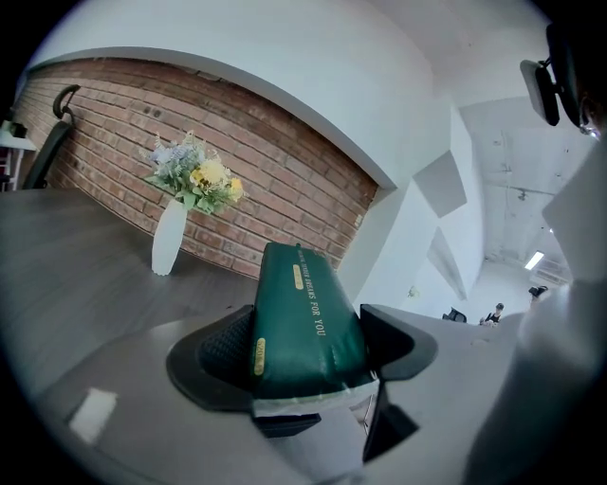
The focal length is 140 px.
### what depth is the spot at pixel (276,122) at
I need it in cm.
Approximately 46.3 cm.

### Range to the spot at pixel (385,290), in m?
0.605 m from the camera.

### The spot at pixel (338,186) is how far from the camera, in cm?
Maybe 61.3 cm.

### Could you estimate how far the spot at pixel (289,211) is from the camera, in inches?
The spot at pixel (289,211) sits about 22.3 in away.

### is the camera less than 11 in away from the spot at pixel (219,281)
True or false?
False

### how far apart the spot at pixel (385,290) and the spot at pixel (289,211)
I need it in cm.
~56.6 cm

